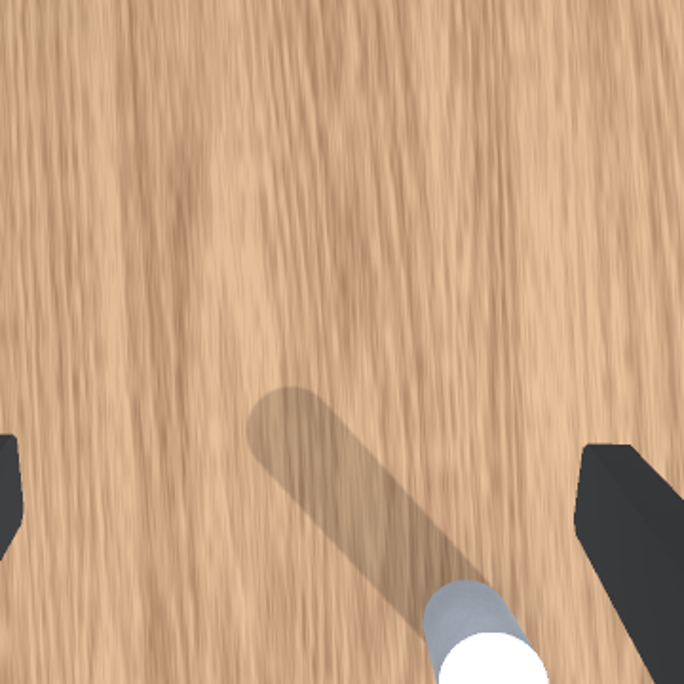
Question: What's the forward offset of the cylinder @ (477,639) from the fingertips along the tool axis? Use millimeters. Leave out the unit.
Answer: 60

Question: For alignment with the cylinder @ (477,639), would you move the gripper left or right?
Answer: right

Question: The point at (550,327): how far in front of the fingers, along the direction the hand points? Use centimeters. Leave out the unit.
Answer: 13.5

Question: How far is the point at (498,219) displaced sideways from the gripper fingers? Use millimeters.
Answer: right 62

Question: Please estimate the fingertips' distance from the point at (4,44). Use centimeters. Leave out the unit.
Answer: 21.2

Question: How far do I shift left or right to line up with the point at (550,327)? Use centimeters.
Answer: right 7.7

